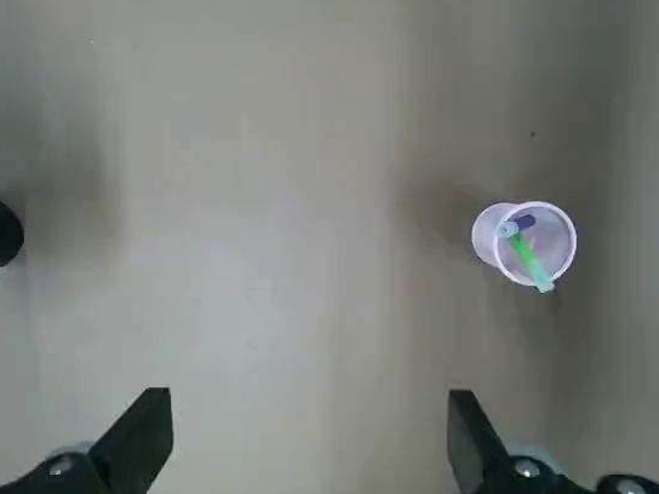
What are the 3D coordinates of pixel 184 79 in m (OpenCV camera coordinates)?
(-0.177, -0.206, 0.576)

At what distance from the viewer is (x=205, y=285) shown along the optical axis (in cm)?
60.8

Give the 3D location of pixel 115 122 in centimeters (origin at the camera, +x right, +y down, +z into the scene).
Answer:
(-26.6, -15.4, 58.4)

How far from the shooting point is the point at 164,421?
14.0cm

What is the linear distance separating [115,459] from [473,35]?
591 mm

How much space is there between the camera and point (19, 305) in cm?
61.7

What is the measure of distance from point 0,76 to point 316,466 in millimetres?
642

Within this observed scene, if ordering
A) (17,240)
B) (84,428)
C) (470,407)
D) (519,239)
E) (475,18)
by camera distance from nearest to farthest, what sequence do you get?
(470,407) < (519,239) < (475,18) < (17,240) < (84,428)

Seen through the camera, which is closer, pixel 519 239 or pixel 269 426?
pixel 519 239

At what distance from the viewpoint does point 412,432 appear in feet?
2.062

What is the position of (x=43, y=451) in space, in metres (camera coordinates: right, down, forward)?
(-0.389, 0.277, 0.641)

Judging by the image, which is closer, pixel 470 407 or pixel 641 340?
pixel 470 407

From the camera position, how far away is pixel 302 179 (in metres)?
0.589

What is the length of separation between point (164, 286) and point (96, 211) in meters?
0.127

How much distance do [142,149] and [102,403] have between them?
34.2cm

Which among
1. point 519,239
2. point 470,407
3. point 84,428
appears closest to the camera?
point 470,407

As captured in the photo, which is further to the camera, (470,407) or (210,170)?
(210,170)

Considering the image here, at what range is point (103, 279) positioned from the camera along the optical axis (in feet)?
2.002

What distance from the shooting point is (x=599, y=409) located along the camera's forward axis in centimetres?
62.0

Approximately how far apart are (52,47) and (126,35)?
9.3 centimetres

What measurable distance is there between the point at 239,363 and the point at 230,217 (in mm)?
193

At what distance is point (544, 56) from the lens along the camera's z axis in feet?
1.851

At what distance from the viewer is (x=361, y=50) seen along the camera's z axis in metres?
0.567
